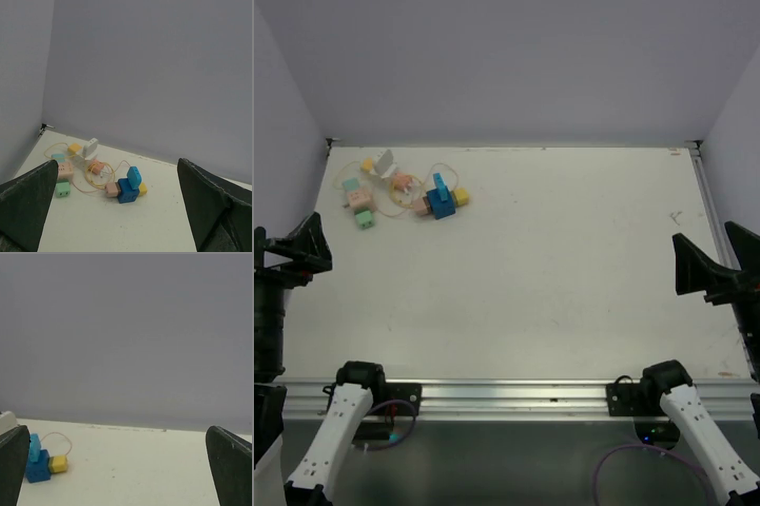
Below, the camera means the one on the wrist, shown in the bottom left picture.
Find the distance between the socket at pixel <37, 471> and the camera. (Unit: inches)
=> 30.6 inches
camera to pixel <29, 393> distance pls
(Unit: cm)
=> 106.5 centimetres
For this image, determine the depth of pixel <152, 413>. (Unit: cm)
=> 93.4 centimetres
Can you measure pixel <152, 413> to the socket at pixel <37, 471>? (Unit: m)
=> 0.371 metres
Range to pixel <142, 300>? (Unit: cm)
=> 76.8 centimetres
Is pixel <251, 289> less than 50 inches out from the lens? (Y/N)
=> Y
